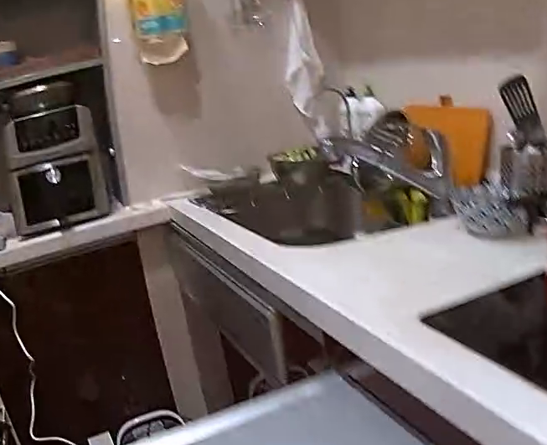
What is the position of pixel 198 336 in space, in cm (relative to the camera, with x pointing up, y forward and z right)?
(-34.9, 157.0, -23.6)

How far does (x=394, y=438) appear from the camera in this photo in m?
0.53

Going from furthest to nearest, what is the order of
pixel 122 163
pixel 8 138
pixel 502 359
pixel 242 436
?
pixel 122 163
pixel 8 138
pixel 242 436
pixel 502 359

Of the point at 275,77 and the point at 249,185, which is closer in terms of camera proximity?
the point at 249,185

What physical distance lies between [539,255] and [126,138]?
3.562ft

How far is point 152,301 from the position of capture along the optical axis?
1502 millimetres

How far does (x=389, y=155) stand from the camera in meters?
1.10

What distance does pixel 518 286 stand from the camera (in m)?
0.60

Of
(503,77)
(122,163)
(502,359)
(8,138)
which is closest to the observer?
(502,359)

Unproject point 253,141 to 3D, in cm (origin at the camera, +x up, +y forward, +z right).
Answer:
(24.4, 153.2, -6.2)

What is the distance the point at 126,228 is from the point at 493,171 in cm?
93.6

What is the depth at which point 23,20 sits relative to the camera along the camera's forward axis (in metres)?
1.35

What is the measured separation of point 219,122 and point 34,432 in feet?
3.55

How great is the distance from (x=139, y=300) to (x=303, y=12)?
996mm

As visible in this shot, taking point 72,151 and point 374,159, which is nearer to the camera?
point 374,159

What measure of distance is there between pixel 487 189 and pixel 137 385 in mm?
1205

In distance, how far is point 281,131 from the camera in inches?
61.53

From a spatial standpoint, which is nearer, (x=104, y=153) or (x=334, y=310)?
(x=334, y=310)

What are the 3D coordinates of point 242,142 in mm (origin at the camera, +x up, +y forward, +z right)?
(241, 1522, -94)

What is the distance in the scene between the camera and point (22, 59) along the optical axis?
136.1 centimetres

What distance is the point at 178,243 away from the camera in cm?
133.3

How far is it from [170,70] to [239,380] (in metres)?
0.99

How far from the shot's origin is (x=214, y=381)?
1.62 metres
